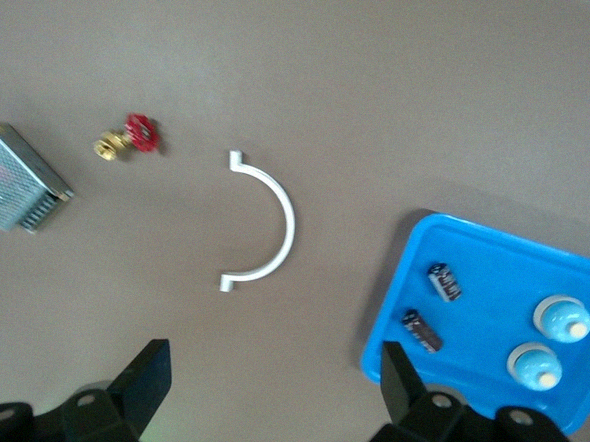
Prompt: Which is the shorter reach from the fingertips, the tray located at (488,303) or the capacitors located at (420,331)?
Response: capacitors

